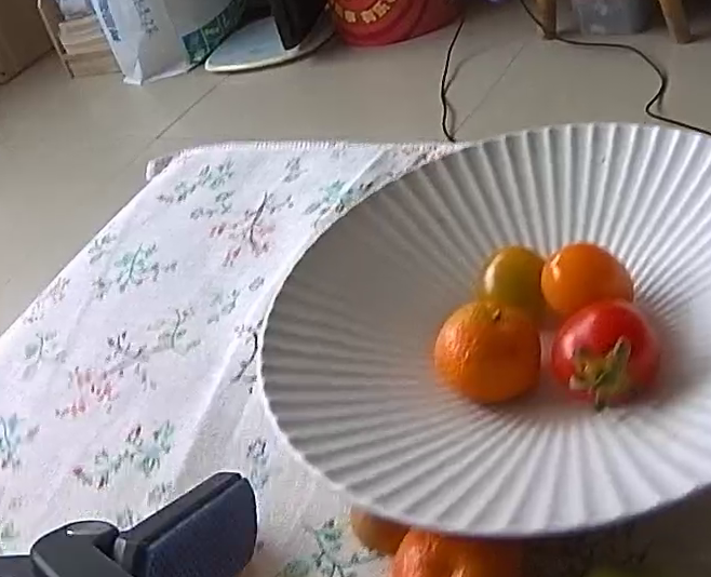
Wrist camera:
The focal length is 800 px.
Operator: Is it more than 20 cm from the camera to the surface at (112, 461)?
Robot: Yes.
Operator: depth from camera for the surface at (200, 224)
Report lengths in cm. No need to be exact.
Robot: ~46 cm.
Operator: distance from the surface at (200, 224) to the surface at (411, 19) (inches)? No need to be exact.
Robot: ~39 in.
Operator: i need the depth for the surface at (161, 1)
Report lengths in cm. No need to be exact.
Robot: ~148 cm.
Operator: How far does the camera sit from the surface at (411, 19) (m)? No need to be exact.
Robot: ~1.34 m.
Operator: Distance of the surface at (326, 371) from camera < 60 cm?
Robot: Yes.
